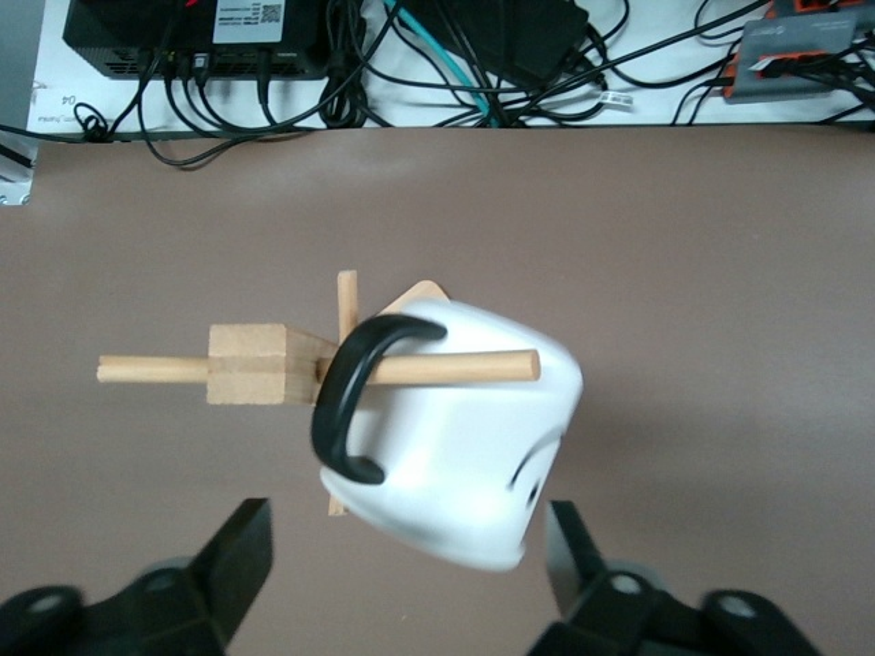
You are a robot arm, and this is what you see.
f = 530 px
- camera depth of the black handle located at 360,351: 0.176 m
- TCP lateral offset to the black handle located at 360,351: Left by 0.017 m
- Up/down (gripper camera) from the gripper axis to the black handle located at 360,351: Up
